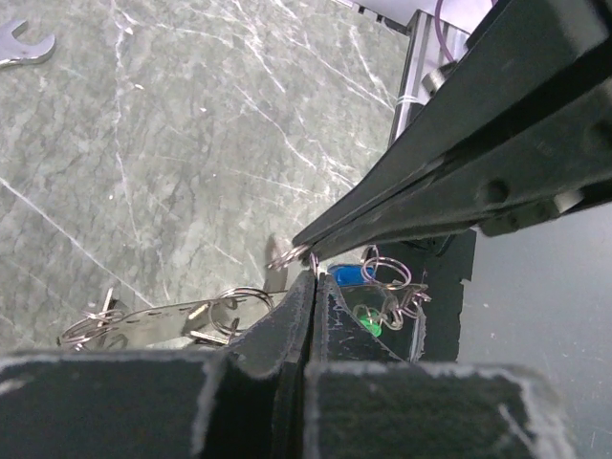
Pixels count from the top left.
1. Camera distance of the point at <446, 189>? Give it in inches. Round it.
The point at <446, 189> sits 5 in from the camera.
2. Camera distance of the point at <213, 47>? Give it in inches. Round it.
The point at <213, 47> sits 19 in from the camera.
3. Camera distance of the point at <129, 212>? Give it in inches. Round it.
The point at <129, 212> sits 15 in from the camera.
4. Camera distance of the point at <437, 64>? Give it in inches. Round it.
The point at <437, 64> sits 23 in from the camera.
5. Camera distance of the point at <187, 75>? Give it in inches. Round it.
The point at <187, 75> sits 18 in from the camera.
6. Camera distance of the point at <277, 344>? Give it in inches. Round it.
The point at <277, 344> sits 3 in from the camera.
